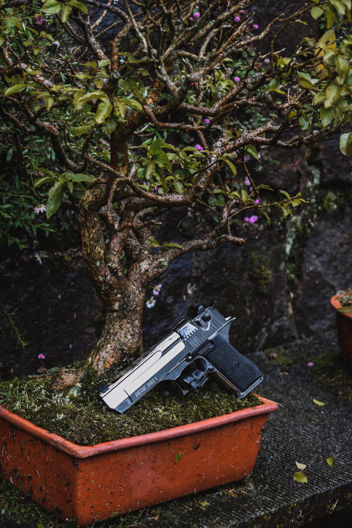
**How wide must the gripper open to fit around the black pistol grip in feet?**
About 0.2 feet.

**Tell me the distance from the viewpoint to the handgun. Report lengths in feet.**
About 4.4 feet.

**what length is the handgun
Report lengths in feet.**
About 0.8 feet.

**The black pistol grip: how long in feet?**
About 0.3 feet.

